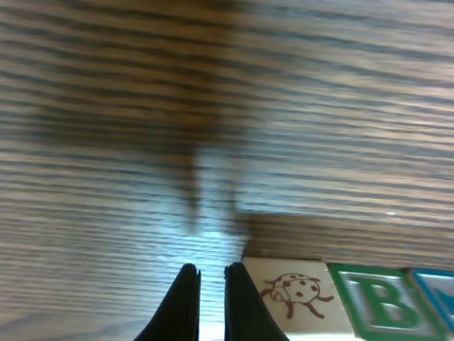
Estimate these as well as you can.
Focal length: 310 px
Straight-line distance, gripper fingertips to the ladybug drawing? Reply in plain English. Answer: Estimated at 29 mm.
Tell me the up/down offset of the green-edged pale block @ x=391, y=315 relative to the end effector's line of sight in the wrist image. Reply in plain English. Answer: Roughly 12 mm down.
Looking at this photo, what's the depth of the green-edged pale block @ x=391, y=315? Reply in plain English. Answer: Depth: 97 mm.
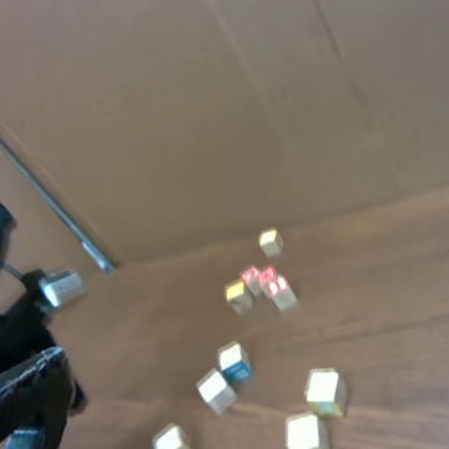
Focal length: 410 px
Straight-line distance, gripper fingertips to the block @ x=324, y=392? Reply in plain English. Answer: Estimated at 341 mm.
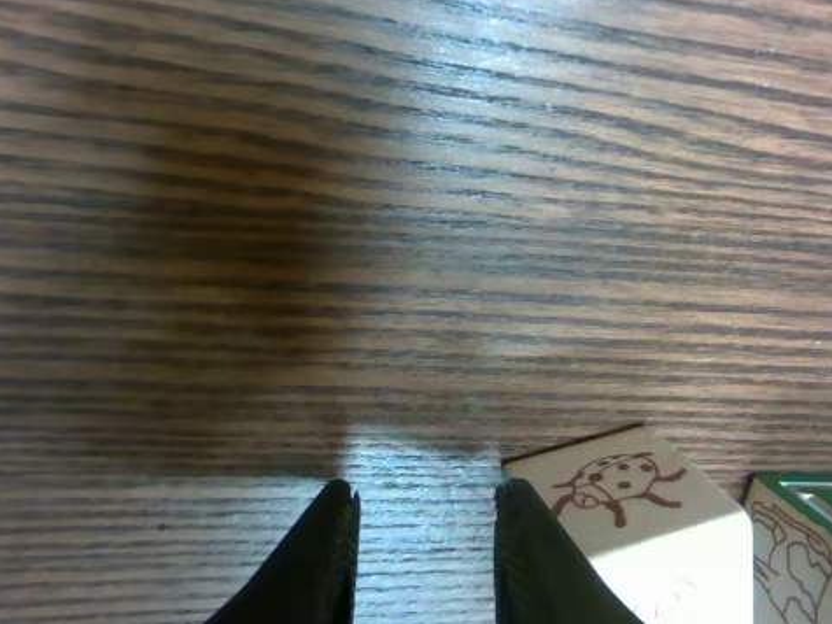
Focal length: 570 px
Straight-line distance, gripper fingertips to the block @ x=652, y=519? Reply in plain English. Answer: Estimated at 38 mm.
